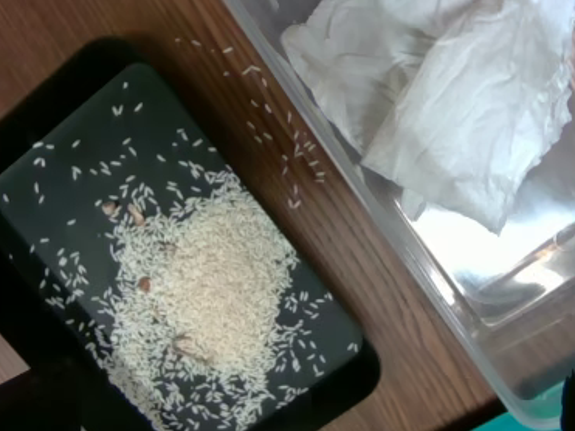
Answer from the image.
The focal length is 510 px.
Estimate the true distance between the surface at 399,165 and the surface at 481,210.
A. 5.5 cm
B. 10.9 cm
A. 5.5 cm
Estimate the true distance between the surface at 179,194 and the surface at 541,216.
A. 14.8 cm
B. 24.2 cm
B. 24.2 cm
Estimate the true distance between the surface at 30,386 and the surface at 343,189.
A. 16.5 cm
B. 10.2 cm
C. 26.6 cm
C. 26.6 cm
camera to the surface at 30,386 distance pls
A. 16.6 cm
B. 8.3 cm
B. 8.3 cm
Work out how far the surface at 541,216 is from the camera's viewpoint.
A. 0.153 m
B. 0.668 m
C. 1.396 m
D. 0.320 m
D. 0.320 m
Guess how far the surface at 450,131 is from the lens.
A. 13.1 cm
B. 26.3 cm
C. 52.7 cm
B. 26.3 cm
